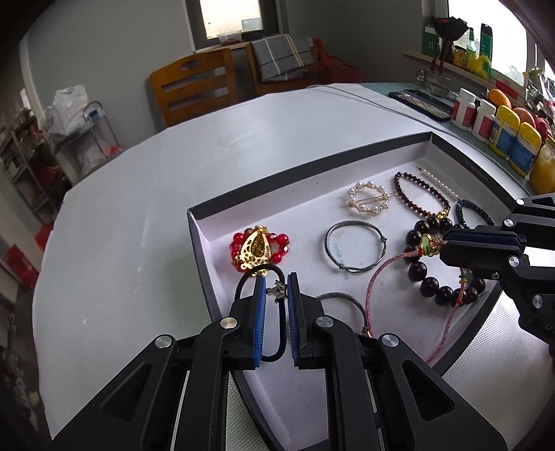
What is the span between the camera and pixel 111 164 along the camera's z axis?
32.9 centimetres

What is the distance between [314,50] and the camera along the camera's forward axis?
79.6 cm

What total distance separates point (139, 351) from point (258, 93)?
110.1 centimetres

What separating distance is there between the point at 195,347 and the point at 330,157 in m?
0.165

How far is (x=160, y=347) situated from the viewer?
6.0 cm

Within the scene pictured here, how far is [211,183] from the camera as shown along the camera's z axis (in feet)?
0.756

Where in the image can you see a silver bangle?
(355, 246)

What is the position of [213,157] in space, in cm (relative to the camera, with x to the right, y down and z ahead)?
(-8.6, -9.7, 26.8)

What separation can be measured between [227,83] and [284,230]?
1.004 metres

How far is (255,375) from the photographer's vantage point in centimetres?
10.7

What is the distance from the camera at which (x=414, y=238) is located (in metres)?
0.141

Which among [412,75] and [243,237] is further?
[412,75]

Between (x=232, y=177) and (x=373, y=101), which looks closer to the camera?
(x=232, y=177)

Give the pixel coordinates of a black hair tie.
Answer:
(277, 332)

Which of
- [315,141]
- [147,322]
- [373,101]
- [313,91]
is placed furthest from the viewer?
[313,91]

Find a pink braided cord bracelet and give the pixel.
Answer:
(372, 288)

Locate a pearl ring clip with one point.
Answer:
(367,199)

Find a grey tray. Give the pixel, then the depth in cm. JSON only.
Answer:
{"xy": [312, 169], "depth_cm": 17.1}

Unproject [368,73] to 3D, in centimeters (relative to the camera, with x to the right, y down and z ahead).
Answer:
(49.3, -84.6, 84.8)

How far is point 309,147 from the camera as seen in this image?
257mm

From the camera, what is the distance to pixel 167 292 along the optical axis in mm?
151

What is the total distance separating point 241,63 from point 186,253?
1.051 metres
